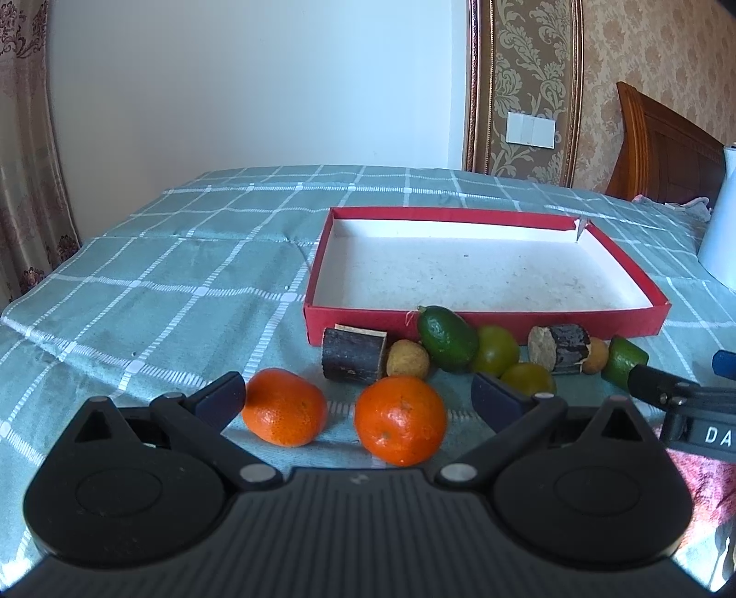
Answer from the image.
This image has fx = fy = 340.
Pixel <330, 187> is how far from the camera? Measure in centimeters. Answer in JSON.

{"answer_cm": 55.1}

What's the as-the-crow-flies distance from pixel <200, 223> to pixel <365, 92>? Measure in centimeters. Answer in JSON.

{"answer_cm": 61.6}

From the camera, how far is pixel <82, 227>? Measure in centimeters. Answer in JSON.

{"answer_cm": 84.5}

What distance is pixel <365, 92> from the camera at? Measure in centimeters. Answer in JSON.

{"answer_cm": 79.8}

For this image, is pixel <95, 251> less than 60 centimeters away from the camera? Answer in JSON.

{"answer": true}

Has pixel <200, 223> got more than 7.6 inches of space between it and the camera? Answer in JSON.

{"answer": true}

